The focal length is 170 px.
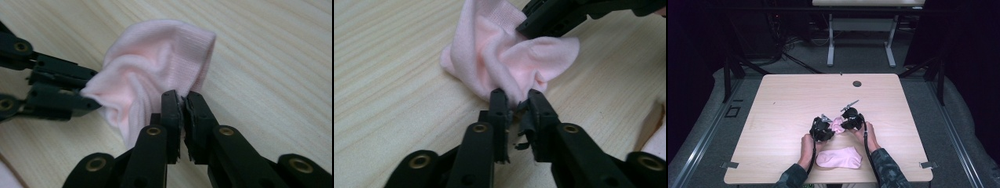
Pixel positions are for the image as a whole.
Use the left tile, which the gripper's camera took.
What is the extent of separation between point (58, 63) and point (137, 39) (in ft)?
0.168

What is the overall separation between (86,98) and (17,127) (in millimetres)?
73

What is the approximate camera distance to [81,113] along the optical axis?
104mm

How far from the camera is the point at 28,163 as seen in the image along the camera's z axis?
0.121 m

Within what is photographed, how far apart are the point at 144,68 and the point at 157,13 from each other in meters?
0.071

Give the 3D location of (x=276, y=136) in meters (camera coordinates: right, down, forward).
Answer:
(0.072, 0.027, 0.109)

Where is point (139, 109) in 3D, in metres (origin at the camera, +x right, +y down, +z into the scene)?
(-0.014, 0.008, 0.090)

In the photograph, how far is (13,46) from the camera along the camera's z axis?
8.8 centimetres

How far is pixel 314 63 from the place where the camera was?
0.384 feet

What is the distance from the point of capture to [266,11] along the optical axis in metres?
0.129

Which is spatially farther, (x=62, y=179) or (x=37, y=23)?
(x=37, y=23)

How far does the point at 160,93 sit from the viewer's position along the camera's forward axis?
0.310 feet

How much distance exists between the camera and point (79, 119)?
0.124m

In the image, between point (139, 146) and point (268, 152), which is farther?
point (268, 152)

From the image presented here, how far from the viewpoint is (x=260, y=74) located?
11.9cm

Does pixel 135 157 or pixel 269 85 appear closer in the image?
pixel 135 157

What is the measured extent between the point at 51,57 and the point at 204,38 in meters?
0.087
